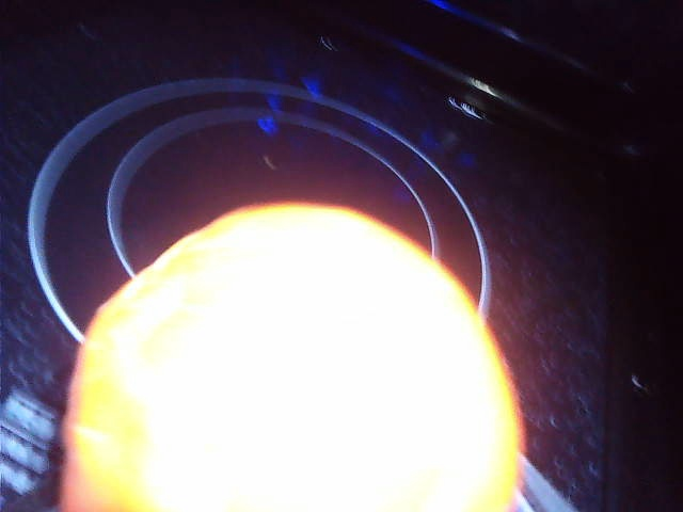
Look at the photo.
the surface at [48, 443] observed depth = 0.108 meters
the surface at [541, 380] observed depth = 0.155 meters
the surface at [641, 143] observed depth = 0.265 meters
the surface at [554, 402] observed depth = 0.151 meters
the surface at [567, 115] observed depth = 0.276 meters
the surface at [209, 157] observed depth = 0.178 meters
